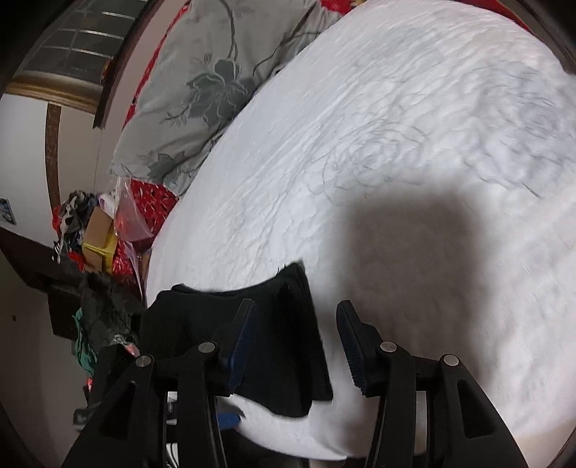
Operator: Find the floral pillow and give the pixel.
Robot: (202, 82)
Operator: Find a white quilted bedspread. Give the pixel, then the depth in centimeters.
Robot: (395, 162), 12.8 centimetres
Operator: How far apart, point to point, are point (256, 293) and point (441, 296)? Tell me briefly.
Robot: approx 14.9 centimetres
